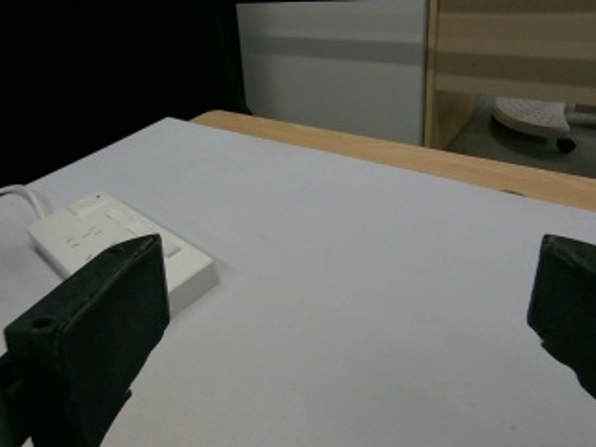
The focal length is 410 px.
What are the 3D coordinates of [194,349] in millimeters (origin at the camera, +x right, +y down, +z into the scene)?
(-75, 91, 295)

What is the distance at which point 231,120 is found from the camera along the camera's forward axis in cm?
70.9

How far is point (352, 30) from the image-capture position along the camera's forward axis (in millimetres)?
1459

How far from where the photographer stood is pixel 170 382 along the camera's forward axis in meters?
0.275

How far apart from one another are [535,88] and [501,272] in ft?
3.970

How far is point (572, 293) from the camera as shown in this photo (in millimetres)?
78

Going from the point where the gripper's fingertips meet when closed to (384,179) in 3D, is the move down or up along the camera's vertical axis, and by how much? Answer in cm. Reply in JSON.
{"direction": "up", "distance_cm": 5.5}

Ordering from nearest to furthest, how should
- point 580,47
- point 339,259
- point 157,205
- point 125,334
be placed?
point 125,334
point 339,259
point 157,205
point 580,47

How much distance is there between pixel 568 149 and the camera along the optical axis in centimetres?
156.8

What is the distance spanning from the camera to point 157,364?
0.948ft

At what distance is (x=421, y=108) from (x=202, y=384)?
1.423m

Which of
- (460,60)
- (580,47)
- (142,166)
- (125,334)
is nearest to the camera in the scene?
(125,334)

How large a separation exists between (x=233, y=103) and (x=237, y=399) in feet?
4.421

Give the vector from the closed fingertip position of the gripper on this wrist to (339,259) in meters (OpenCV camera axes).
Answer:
(0.024, 0.025, 0.239)

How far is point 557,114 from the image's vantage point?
161.4 cm

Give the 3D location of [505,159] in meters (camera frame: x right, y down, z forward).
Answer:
(0.830, -0.257, 1.586)

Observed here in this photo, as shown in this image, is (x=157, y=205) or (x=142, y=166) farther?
(x=142, y=166)

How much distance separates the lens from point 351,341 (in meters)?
0.281

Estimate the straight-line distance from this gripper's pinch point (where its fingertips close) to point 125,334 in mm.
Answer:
59

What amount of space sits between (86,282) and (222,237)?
330 millimetres

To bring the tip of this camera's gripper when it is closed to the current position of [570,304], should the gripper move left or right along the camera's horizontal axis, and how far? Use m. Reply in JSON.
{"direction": "right", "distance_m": 0.042}

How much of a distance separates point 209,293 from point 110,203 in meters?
0.175

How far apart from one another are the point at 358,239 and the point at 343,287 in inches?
2.45

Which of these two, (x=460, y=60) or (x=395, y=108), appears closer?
(x=460, y=60)

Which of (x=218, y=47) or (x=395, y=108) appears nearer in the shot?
(x=218, y=47)

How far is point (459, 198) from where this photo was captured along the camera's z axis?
0.400 metres

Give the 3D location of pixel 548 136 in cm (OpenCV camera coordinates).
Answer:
(100.2, -34.7, 157.9)
